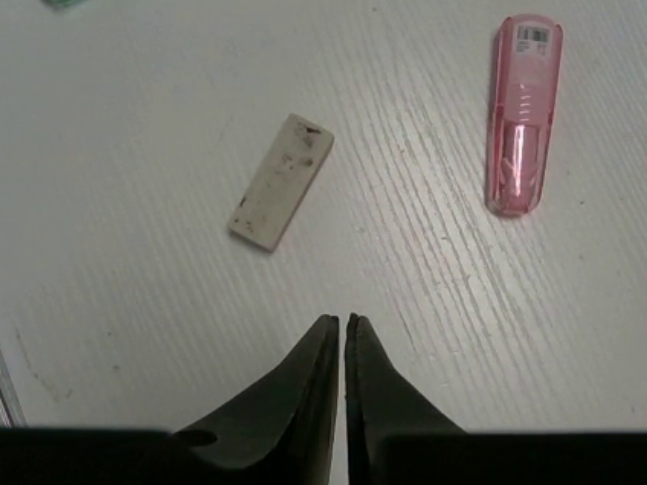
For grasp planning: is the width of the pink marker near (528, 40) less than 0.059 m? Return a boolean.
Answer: True
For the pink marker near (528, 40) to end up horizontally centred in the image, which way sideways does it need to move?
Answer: Left
